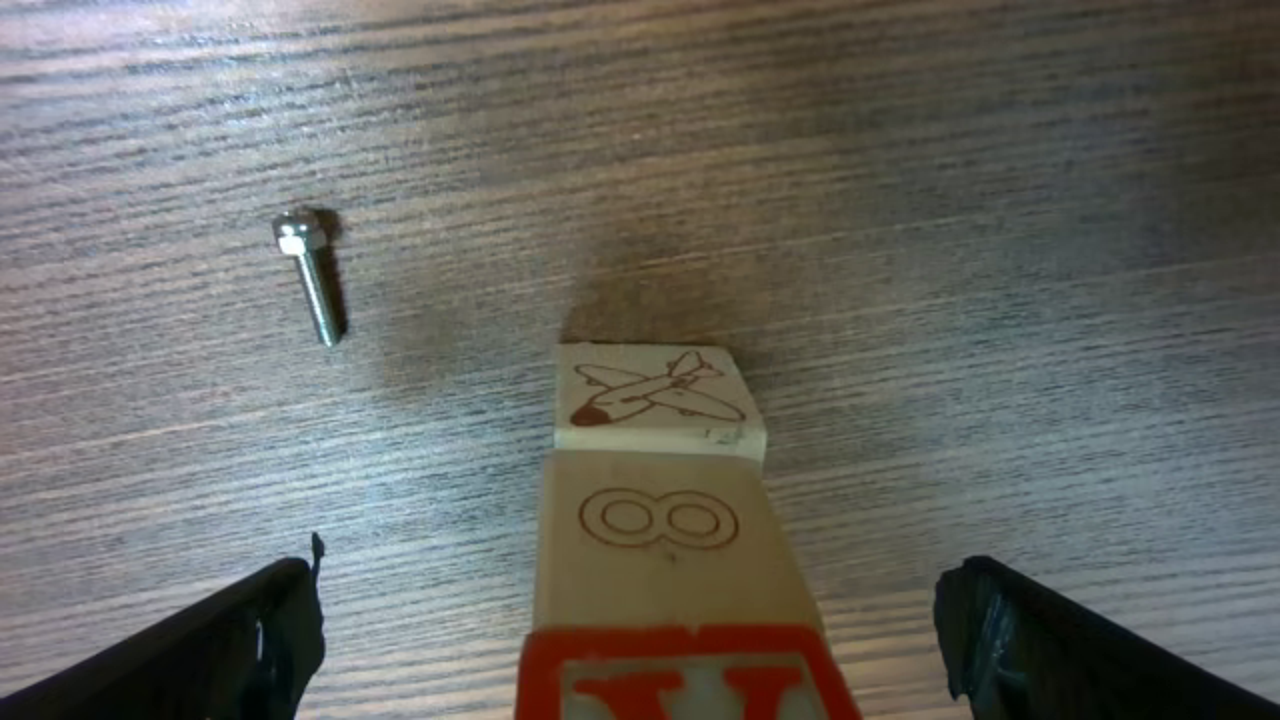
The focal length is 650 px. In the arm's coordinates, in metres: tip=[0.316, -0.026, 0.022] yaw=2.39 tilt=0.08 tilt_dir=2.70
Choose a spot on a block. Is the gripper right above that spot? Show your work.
Block: at (651, 399)
Going straight down, the gripper lands at: (623, 457)
Error right in the image ≈ 0.003 m
Error up in the image ≈ 0.025 m
Image right, in the arm's axes = (cos(yaw), sin(yaw)) = (cos(2.39), sin(2.39)) = (-0.731, 0.683)
Image up, in the arm's axes = (-sin(yaw), cos(yaw)) = (-0.683, -0.731)
Move = error right × image right + error up × image up = 0.003 × (-0.731, 0.683) + 0.025 × (-0.683, -0.731) = (-0.019, -0.016) m
Goal = tip + move = (0.316, -0.026) + (-0.019, -0.016) = (0.297, -0.042) m
Length of the move = √((-0.019)² + (-0.016)²) = 0.025 m
Lined up (within 0.02 m)? 0.025 ≥ 0.02, so no
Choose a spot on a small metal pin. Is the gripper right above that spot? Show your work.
Small metal pin: at (301, 233)
Going straight down, the gripper lands at: (623, 457)
Error right in the image ≈ -0.049 m
Error up in the image ≈ 0.047 m
Image right, in the arm's axes = (cos(yaw), sin(yaw)) = (cos(2.39), sin(2.39)) = (-0.731, 0.683)
Image up, in the arm's axes = (-sin(yaw), cos(yaw)) = (-0.683, -0.731)
Move = error right × image right + error up × image up = -0.049 × (-0.731, 0.683) + 0.047 × (-0.683, -0.731) = (0.004, -0.068) m
Goal = tip + move = (0.316, -0.026) + (0.004, -0.068) = (0.320, -0.094) m
Length of the move = √(0.004² + (-0.068)²) = 0.068 m
Lined up (within 0.02 m)? 0.068 ≥ 0.02, so no
